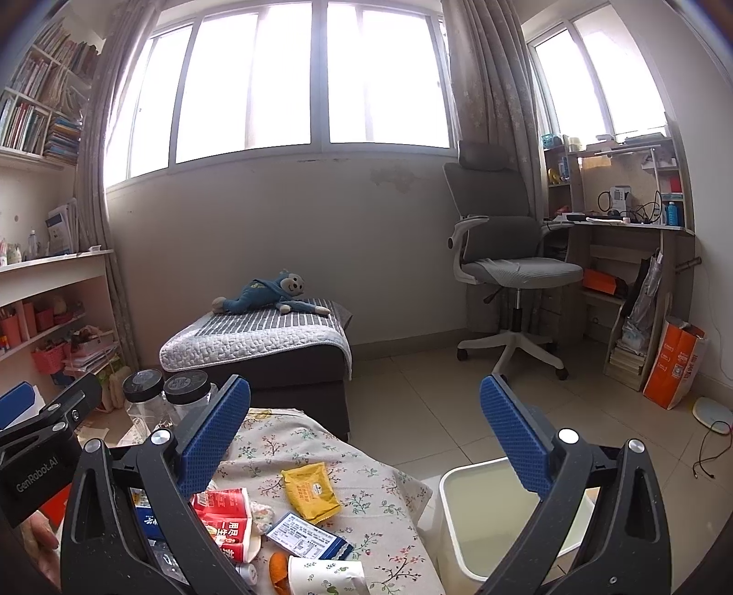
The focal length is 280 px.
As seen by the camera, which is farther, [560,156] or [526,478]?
[560,156]

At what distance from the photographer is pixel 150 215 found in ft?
3.46

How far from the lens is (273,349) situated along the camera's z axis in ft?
2.28

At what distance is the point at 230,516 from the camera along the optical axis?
26.4cm

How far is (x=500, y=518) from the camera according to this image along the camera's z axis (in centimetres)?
39.2

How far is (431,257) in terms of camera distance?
142.0 centimetres

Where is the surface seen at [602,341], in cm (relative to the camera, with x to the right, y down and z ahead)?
(138.9, 24.9, 123.0)

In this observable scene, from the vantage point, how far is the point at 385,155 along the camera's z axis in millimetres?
1271

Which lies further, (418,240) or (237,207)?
(418,240)

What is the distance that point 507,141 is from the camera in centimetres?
126.1

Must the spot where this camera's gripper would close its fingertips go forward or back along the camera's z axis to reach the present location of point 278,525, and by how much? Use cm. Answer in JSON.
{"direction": "forward", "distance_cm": 14.5}

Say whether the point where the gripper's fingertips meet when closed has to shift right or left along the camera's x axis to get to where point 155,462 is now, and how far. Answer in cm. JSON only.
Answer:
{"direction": "left", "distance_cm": 5.9}

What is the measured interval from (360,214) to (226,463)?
1.16m

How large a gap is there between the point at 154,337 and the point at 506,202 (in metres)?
1.96

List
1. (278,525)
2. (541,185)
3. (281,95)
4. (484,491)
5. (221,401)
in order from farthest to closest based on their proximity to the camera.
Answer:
(541,185) → (281,95) → (484,491) → (278,525) → (221,401)

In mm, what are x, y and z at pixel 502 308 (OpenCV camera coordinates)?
(730, 50, 1409)

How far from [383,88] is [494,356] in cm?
154.4

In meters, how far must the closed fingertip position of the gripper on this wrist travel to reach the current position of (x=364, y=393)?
1.04

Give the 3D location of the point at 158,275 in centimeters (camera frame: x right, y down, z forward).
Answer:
(-103.3, -11.8, 112.4)

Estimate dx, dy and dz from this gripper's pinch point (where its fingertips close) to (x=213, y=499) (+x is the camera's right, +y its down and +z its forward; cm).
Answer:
(-21.8, 24.7, 15.2)

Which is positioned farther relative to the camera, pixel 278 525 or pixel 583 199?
pixel 583 199

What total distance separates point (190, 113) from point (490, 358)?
6.600 ft

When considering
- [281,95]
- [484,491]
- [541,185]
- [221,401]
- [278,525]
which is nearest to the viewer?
[221,401]

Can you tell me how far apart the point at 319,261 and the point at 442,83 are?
1272 mm

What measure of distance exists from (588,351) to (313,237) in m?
1.58

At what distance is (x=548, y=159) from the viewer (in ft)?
4.70

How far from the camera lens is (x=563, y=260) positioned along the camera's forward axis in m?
1.22
